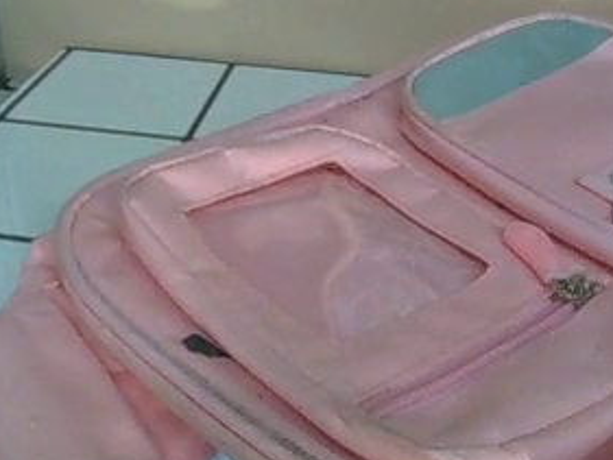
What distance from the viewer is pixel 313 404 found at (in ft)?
0.661

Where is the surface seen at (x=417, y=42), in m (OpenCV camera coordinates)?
(0.062, -0.104, 0.487)

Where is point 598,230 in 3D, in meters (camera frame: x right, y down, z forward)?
(0.089, 0.000, 0.265)

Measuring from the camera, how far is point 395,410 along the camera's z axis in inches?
8.07

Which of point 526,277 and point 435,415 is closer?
point 435,415

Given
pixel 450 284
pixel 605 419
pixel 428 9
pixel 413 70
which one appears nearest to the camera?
pixel 605 419

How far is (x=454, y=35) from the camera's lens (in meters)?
0.482

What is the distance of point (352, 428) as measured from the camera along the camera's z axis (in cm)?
19.3

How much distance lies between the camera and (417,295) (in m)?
0.244

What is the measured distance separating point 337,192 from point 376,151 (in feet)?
0.096

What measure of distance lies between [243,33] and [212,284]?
0.938 ft

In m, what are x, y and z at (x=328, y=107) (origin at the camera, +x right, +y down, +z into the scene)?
(0.008, -0.046, 0.332)

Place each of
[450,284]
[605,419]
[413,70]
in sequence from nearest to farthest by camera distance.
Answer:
[605,419] < [450,284] < [413,70]

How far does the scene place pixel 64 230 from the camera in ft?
0.841

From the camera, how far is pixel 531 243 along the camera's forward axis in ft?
0.872

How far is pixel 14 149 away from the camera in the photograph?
0.413m

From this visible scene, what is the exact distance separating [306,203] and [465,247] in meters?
0.054

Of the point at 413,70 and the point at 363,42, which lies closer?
the point at 413,70

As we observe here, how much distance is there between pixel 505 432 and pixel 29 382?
0.383 feet

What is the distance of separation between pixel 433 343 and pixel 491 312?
0.021 metres

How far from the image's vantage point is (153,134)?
43.1 cm

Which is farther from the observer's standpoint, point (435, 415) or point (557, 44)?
point (557, 44)

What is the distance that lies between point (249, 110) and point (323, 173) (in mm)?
164
